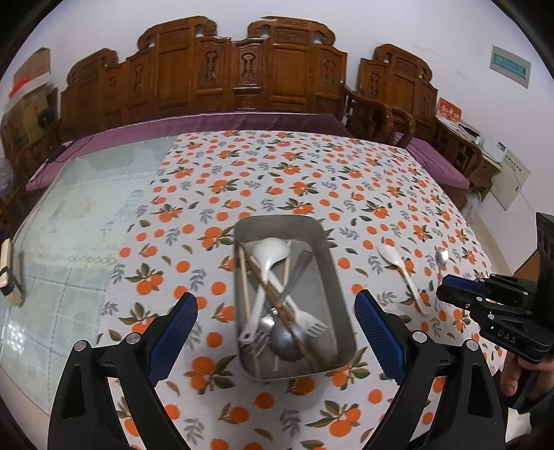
(1) distance from camera to point (301, 261)? Answer in a sentence.
Solution: That's 313 mm.
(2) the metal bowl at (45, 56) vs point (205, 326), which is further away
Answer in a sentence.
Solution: I can't answer that: there isn't a metal bowl in the photo.
(3) Find an orange-print tablecloth and give the pixel.
Solution: (242, 172)
(4) Give a pixel on a white ladle-like spoon, and its distance along the optical axis in mm.
Solution: (268, 254), 287 mm
